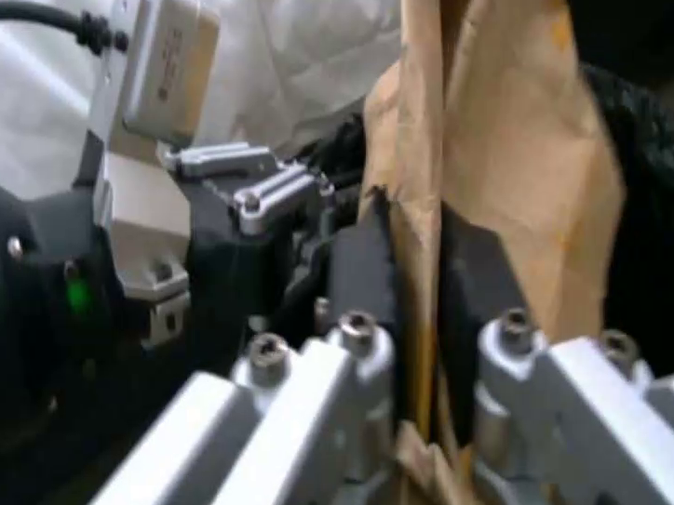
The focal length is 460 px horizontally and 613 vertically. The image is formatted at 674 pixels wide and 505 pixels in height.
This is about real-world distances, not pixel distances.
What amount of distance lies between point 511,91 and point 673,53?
1.302 meters

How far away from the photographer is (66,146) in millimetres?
358

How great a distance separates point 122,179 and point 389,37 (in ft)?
1.191

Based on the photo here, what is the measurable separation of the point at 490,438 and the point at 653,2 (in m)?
0.908

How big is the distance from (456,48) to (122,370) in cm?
14.6

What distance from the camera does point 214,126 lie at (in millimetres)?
384

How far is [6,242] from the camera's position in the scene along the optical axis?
14.7 centimetres

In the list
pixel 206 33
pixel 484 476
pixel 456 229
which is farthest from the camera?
pixel 206 33

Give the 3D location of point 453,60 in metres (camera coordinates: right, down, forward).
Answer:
(0.037, -0.045, 0.138)

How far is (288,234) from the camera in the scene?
194mm

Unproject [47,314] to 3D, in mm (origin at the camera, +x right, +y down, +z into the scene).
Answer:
(-94, 15, 154)

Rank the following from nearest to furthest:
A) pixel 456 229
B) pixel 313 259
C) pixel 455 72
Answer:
1. pixel 456 229
2. pixel 455 72
3. pixel 313 259

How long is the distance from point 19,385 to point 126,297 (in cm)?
3.5

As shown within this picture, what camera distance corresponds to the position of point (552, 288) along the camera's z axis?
138 mm

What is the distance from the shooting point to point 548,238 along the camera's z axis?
14.0cm

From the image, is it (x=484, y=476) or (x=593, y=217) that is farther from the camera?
(x=593, y=217)

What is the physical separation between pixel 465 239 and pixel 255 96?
33.0cm

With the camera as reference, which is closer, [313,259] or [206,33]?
[206,33]

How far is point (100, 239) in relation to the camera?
160mm

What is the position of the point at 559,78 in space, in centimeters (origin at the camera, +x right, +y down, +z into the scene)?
(7.6, -4.5, 14.7)

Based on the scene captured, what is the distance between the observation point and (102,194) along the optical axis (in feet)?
0.526

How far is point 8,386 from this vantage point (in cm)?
14.8

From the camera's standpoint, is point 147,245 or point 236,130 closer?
point 147,245
